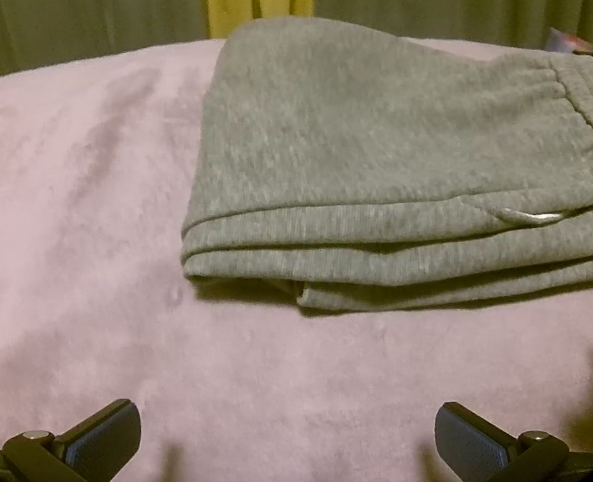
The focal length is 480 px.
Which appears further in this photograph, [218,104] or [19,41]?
[19,41]

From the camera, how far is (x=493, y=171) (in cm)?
28.0

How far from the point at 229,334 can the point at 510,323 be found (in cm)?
17.2

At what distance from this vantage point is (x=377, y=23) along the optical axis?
1.309 m

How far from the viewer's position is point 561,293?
289 mm

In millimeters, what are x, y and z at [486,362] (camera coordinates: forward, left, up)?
(254, -110, -68)

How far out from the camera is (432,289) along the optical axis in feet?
0.906

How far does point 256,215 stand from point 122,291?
0.332ft

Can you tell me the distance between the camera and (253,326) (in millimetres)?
272

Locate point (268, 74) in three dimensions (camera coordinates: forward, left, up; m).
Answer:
(0.336, 0.020, 0.123)

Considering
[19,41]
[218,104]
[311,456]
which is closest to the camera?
[311,456]

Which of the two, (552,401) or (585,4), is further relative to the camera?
(585,4)

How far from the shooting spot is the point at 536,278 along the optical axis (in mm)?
277

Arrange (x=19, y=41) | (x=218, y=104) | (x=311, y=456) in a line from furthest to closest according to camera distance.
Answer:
(x=19, y=41), (x=218, y=104), (x=311, y=456)

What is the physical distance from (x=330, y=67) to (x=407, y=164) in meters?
0.129

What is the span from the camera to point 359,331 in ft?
0.886

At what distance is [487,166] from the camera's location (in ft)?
0.939

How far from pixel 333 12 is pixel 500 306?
4.014 ft

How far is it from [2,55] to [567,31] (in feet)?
5.626

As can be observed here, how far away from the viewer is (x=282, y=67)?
0.347 m

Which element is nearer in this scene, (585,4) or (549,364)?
(549,364)

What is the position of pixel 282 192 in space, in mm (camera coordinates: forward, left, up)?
(268, 8, 27)

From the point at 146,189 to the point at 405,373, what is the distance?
0.769 ft
